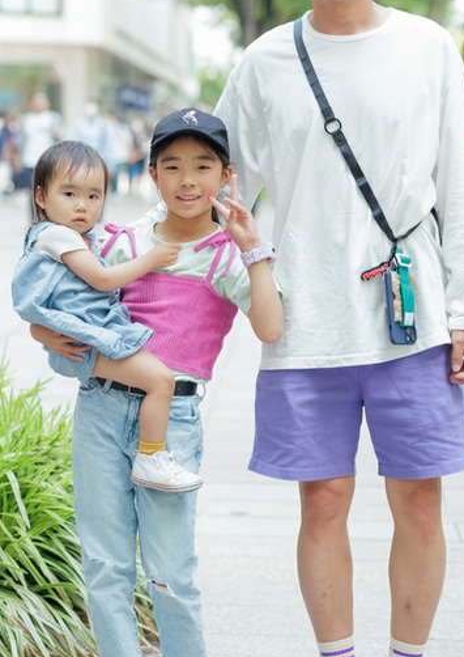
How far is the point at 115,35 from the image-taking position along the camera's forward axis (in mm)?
47481

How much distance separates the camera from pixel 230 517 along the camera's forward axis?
17.1ft

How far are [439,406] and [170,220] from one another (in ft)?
2.49

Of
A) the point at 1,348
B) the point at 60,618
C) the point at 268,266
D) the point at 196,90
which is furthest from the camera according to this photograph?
the point at 196,90

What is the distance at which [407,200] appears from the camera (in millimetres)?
3033

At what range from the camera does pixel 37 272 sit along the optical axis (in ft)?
9.76

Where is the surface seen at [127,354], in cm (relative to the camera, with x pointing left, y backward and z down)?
(23, -293, 6)

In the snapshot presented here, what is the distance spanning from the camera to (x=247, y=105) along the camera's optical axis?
3166 mm

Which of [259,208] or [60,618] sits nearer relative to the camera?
[60,618]

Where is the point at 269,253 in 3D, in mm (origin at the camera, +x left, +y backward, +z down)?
(-84, -2926, -167)

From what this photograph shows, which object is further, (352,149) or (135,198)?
(135,198)

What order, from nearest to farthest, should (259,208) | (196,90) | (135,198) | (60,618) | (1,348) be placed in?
(60,618)
(1,348)
(259,208)
(135,198)
(196,90)

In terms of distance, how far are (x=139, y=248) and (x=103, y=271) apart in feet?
0.46

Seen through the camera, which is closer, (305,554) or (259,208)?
(305,554)

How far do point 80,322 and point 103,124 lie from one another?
55.9ft

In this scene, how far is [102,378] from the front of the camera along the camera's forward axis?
3016 mm

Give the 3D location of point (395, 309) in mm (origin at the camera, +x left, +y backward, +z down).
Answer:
(-371, -2988, -43)

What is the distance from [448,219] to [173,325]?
69cm

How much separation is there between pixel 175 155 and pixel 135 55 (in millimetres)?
51870

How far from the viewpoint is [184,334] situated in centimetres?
302

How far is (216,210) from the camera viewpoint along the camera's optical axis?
309cm

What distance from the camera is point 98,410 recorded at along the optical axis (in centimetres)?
304

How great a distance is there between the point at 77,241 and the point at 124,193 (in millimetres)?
29813
